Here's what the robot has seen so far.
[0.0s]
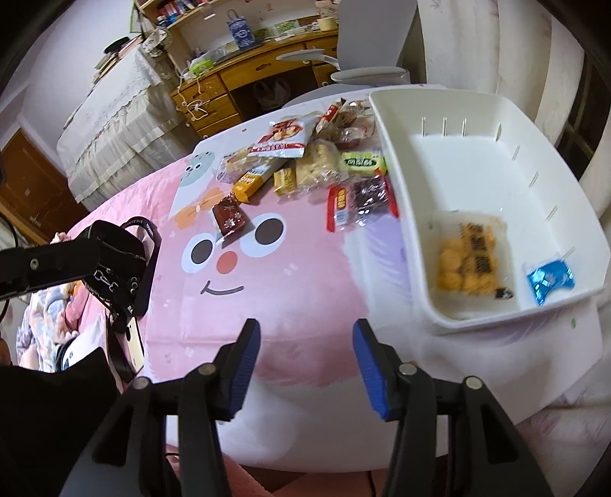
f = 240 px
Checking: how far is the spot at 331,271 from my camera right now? About 25 cm.
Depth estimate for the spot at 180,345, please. About 27 cm.
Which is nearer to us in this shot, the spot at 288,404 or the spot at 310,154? Should be the spot at 288,404.
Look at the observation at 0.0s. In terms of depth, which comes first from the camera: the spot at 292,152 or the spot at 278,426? The spot at 278,426 is nearer.
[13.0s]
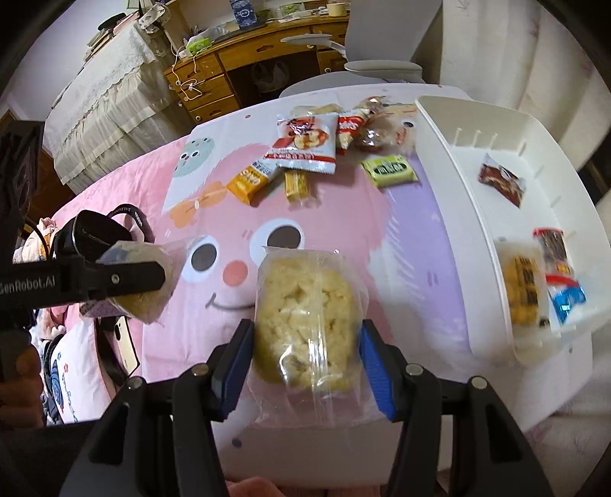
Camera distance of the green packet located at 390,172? Approximately 26 cm.
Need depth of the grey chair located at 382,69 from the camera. 40 cm, roughly.
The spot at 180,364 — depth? Roughly 24 cm from the viewpoint.
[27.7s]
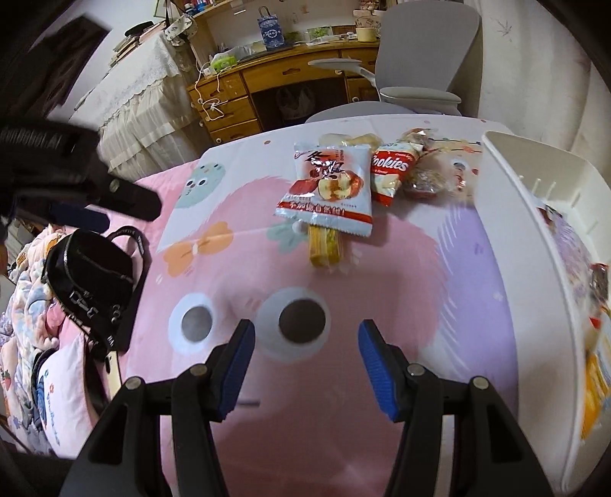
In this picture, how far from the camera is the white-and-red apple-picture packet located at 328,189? About 22 cm.
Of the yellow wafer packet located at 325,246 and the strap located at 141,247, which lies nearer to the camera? The yellow wafer packet is closest.
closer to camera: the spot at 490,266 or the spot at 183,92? Closer: the spot at 490,266
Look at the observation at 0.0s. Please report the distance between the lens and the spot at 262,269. 28 cm, roughly.
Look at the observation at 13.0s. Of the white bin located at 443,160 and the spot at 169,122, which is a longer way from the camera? It would be the spot at 169,122.
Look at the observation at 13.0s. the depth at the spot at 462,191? Close to 17 cm.
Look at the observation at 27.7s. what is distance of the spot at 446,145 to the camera Looks like 28 cm.
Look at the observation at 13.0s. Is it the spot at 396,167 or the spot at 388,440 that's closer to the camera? The spot at 388,440 is nearer.
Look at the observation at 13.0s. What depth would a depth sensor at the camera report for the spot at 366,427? 18 cm from the camera.
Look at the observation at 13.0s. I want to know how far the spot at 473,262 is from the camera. It's about 17 cm away.
